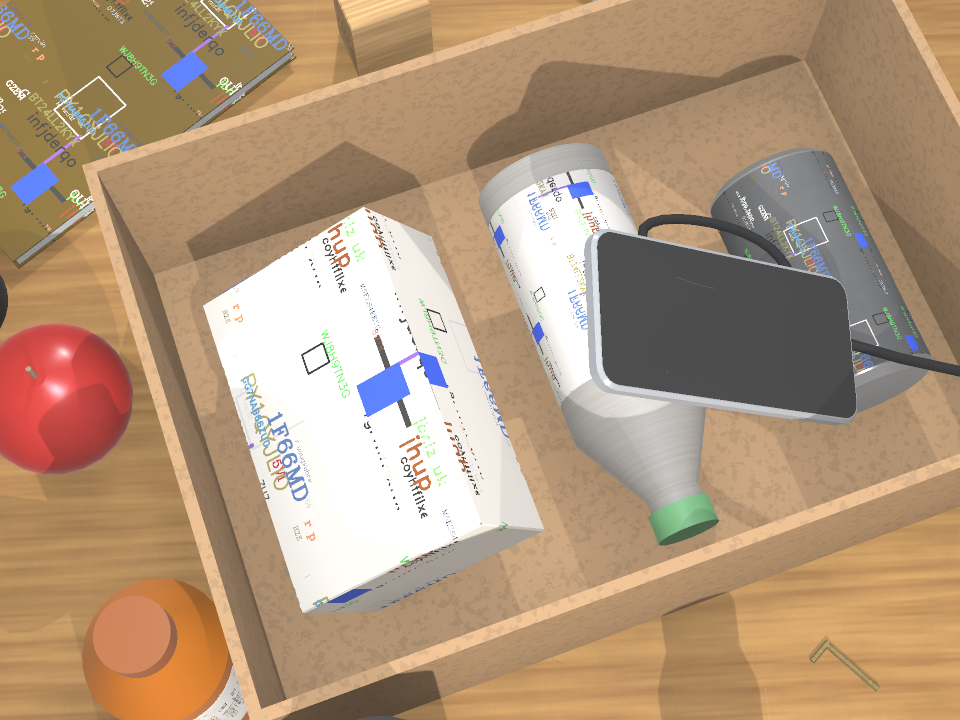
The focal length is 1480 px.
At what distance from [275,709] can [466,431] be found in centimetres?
14.7

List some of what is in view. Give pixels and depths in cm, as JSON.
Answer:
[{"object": "block", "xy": [384, 31], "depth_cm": 77.7}, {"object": "phone", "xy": [717, 330], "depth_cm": 63.0}]

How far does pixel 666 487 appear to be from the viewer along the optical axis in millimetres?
679

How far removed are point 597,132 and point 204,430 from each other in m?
0.26

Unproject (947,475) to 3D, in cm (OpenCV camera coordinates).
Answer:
(19.5, 4.8, 61.6)

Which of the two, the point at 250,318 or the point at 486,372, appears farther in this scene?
the point at 486,372

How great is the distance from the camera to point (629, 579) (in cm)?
59.4

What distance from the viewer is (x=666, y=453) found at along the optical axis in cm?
67.6

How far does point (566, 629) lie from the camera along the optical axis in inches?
25.00

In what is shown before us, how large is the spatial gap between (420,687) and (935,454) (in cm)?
28.4

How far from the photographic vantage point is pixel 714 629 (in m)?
0.71

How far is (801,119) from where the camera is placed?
79.5 centimetres

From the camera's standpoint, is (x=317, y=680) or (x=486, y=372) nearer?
(x=317, y=680)

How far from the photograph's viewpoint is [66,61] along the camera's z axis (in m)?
0.80

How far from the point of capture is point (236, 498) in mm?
727

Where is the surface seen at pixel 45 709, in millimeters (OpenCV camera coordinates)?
(-205, 165, 696)

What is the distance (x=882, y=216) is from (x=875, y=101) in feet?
0.22

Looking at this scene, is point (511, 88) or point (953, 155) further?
point (511, 88)
